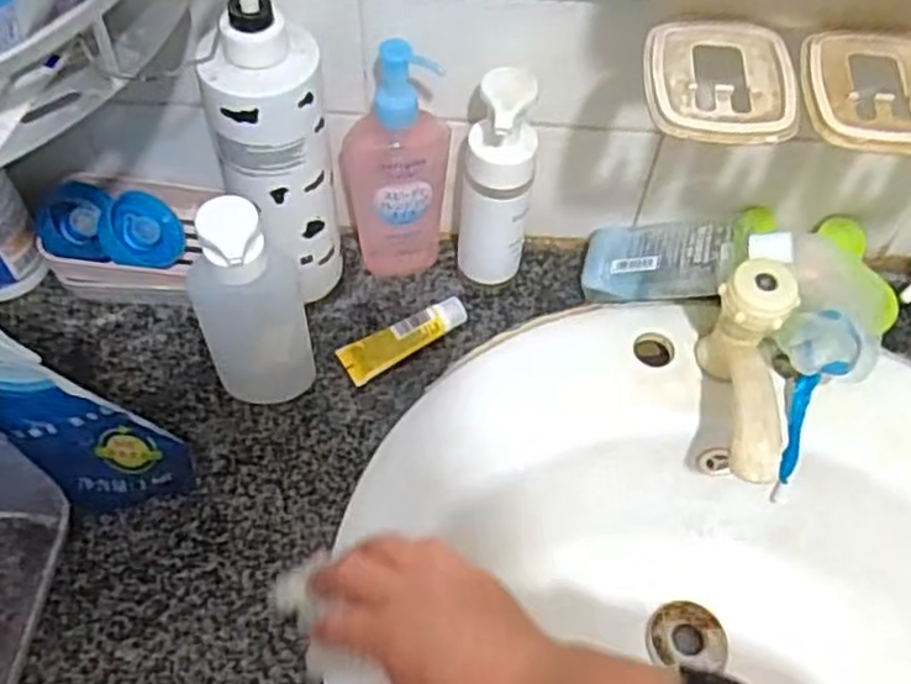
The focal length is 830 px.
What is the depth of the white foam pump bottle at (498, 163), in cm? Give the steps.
Opposite edges: (509, 67), (485, 285)
Actual span ≈ 14.8 cm
Apparent span = √((509 − 485)² + (285 − 67)²) = 219 px
Depth = focal length × actual span ÷ apparent span = 830 × 14.8 ÷ 219 = 56.1 cm
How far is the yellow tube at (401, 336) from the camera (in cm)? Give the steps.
Opposite edges: (345, 370), (466, 310)
Actual span ≈ 9.7 cm
Apparent span = √((466 − 345)² + (370 − 310)²) = 135 px
Depth = focal length × actual span ÷ apparent span = 830 × 9.7 ÷ 135 = 59.6 cm
